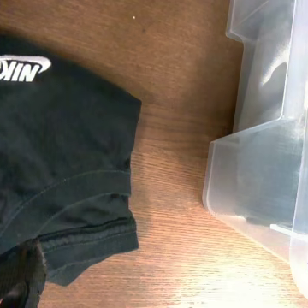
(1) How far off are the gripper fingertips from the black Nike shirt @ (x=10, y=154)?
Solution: 135 mm.
